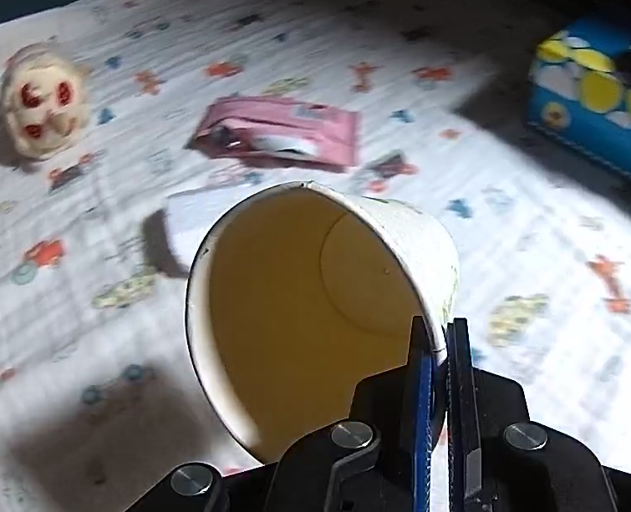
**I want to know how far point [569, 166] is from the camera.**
374 mm

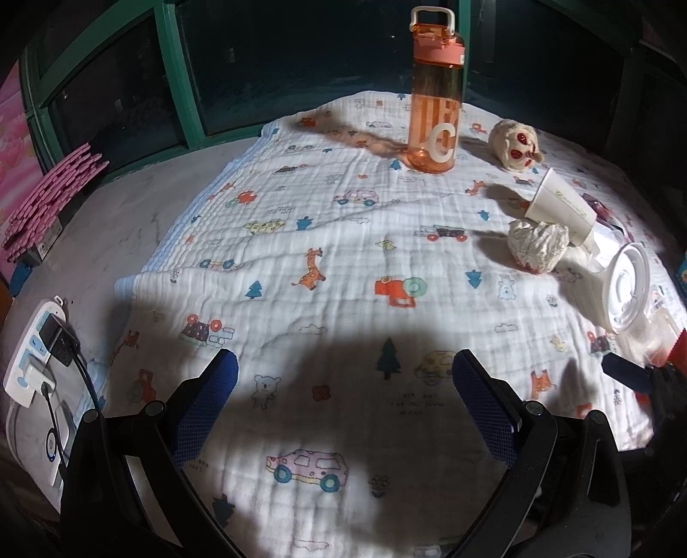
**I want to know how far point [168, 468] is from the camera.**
41 mm

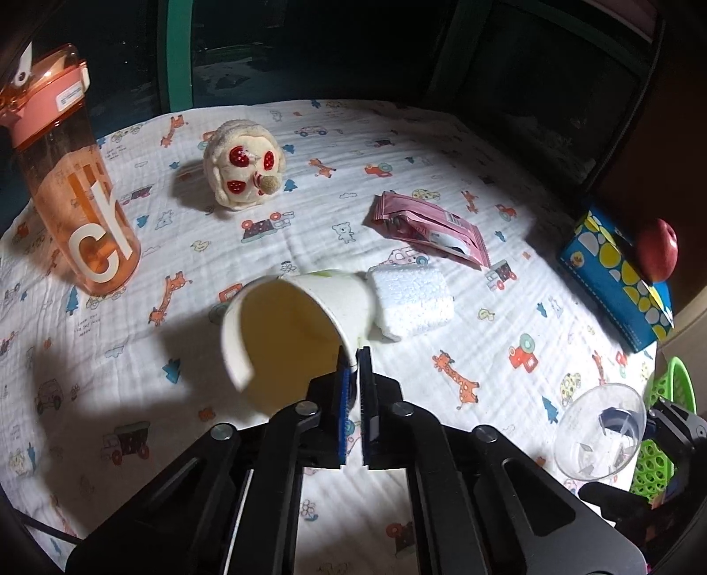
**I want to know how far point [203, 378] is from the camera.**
158 mm

